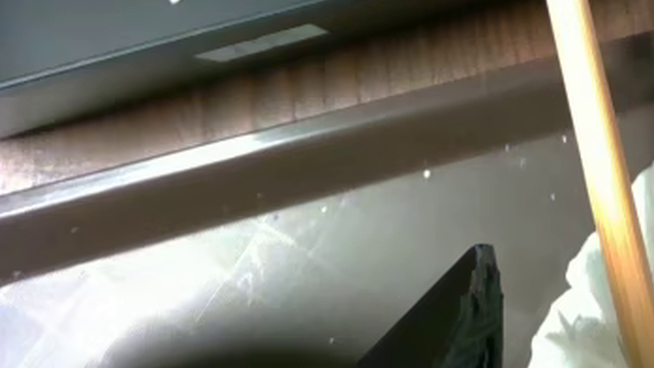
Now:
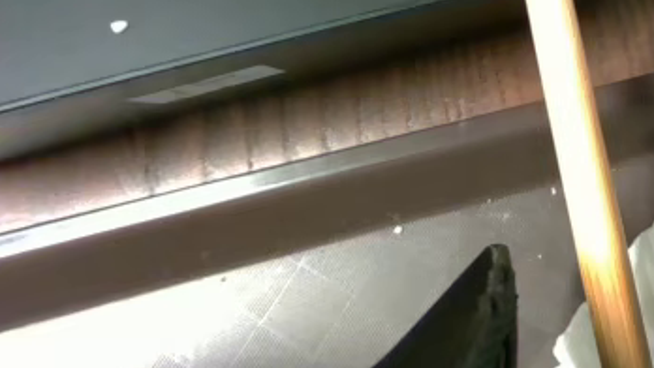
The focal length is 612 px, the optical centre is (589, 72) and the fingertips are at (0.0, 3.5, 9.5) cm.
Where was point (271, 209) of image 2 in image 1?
[314, 153]
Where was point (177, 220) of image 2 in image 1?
[232, 164]
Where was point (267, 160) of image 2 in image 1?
[309, 112]
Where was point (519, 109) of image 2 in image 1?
[532, 66]
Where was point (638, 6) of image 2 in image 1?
out of view
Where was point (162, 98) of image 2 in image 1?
[224, 55]
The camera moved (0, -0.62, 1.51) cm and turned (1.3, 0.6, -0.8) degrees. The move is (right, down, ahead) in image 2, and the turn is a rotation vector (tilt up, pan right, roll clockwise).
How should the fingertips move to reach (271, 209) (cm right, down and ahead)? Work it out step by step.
Match in image 1: (314, 153)
Lens distortion: small
With the camera's turn undone = (314, 153) rotated by (-1.3, -0.6, 0.8) degrees = (304, 164)
Shift in y = 164 - 209 = -45 px
Pixels from centre = 164 - 72 = 92 px
Depth = (focal length * move down - pixels from centre * move ahead) / shift = (612 * (-0.62) - 92 * 1.51) / (-45) = (-379.44 - 138.92) / (-45) = -518.36 / (-45) = 11.5 cm
Right of the camera = (x - centre x) * depth / focal length = (271 - 589) * 11.5 / 612 = -6.0 cm
Down from the camera = (y - centre y) * depth / focal length = (209 - 72) * 11.5 / 612 = 2.6 cm
Offset = (right, down, depth) - fingertips = (-6.0, 2.6, 11.5) - (0.0, 3.5, 9.5) = (-6.0, -0.9, 2.0) cm
Between the fingers? no
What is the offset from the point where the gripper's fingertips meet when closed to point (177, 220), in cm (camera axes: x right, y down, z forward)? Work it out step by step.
Match in image 1: (232, 164)
Lens distortion: small
With the camera's turn undone = (232, 164) rotated by (-1.3, -0.6, 0.8) degrees = (221, 174)
Shift in y = 174 - 220 = -46 px
Pixels from centre = 174 - 72 = 102 px
Depth = (focal length * move down - pixels from centre * move ahead) / shift = (612 * (-0.62) - 102 * 1.51) / (-46) = (-379.44 - 154.02) / (-46) = -533.46 / (-46) = 11.6 cm
Right of the camera = (x - centre x) * depth / focal length = (177 - 589) * 11.6 / 612 = -7.8 cm
Down from the camera = (y - centre y) * depth / focal length = (220 - 72) * 11.6 / 612 = 2.8 cm
Offset = (right, down, depth) - fingertips = (-7.8, 2.8, 11.6) - (0.0, 3.5, 9.5) = (-7.8, -0.7, 2.1) cm
Between the fingers? no
